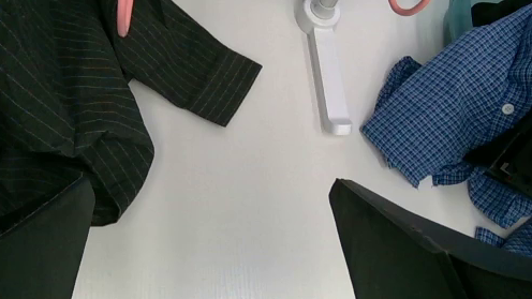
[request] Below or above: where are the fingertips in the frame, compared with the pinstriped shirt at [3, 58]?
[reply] below
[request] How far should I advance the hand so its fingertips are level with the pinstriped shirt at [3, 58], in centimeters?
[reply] 12.6
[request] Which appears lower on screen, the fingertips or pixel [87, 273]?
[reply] pixel [87, 273]
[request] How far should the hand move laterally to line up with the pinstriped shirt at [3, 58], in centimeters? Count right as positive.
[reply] -13.5
